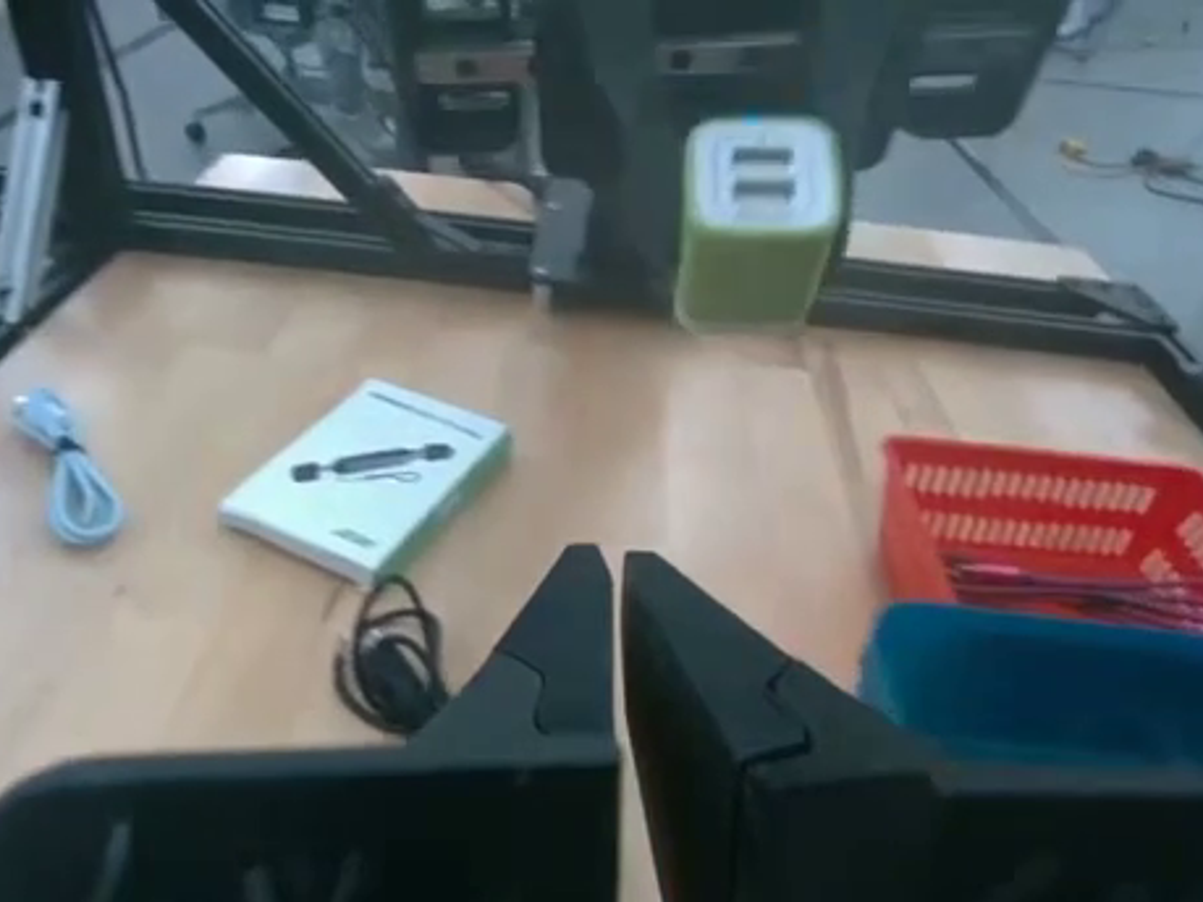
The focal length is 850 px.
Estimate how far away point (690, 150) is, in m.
0.19
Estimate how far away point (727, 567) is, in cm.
39.4
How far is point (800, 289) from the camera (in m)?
0.19
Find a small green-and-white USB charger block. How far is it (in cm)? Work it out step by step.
Location: (766, 192)
Edges: (755, 328), (770, 119)
Apparent size = √((770 - 755)² + (328 - 119)²) = 210 px
True size ≈ 4.5 cm
Depth = focal length · true size / apparent size = 850 · 4.5 / 210 = 18.2 cm
